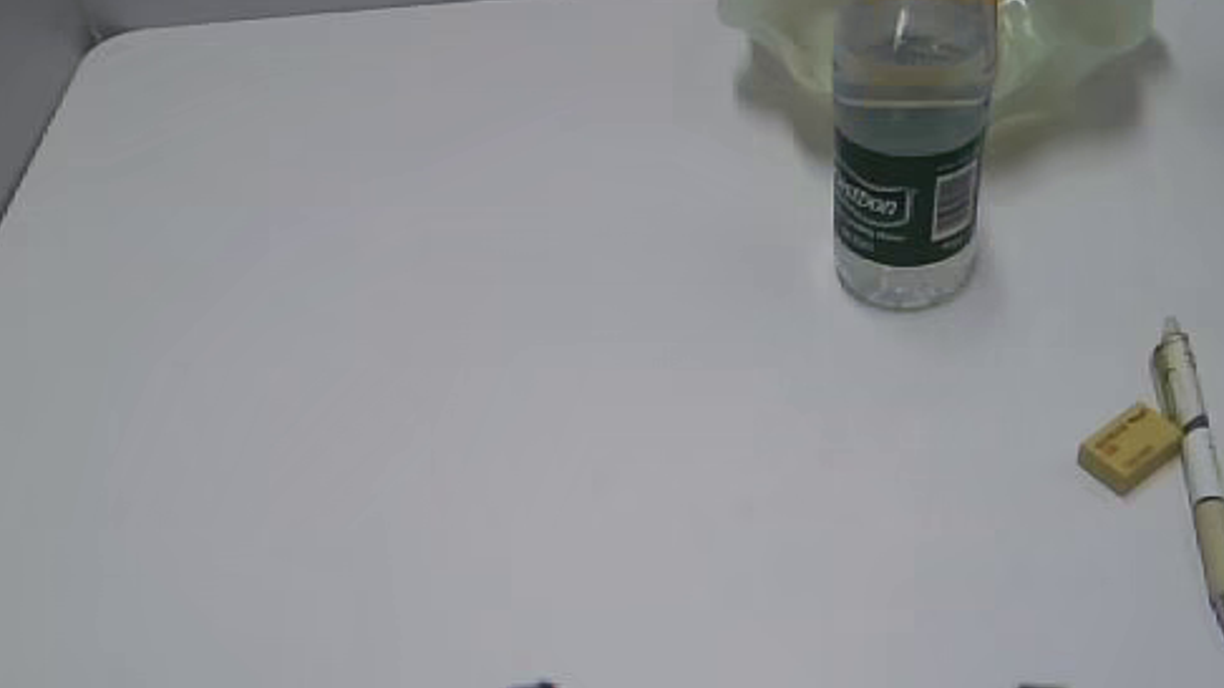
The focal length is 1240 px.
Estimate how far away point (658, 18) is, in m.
0.668
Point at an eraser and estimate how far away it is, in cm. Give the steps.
Position in the image: (1137, 439)
Edge pixels: (1111, 423), (1149, 473)
Apparent size = √((1149 − 1111)² + (473 − 423)²) = 63 px
Actual size ≈ 2.2 cm
Depth = focal length × actual size / apparent size = 1240 × 2.2 / 63 = 43.3 cm
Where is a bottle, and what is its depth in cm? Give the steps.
Position in the image: (912, 59)
Edge pixels: (834, 97), (988, 97)
Apparent size = 988 − 834 = 154 px
Actual size ≈ 5.5 cm
Depth = focal length × actual size / apparent size = 1240 × 5.5 / 154 = 44.3 cm
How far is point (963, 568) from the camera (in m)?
0.421
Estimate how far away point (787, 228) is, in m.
0.546
